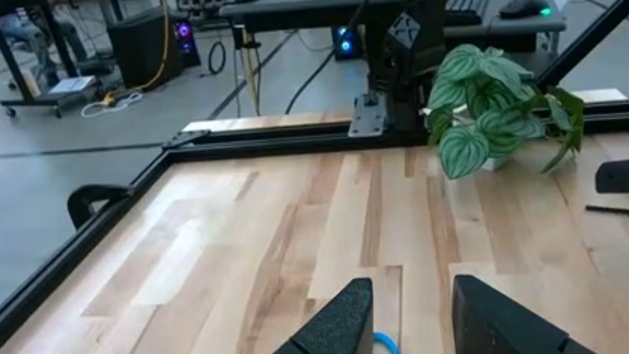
Of the pair the surface at (5, 113) and the surface at (617, 336), the one farther out is the surface at (5, 113).
Measured from the camera, the farther of the surface at (11, 155) and the surface at (456, 183) is the surface at (11, 155).
The camera is separated from the surface at (200, 30) by 5.47 meters.
Looking through the camera, the surface at (89, 11) is about 5.20 meters away.
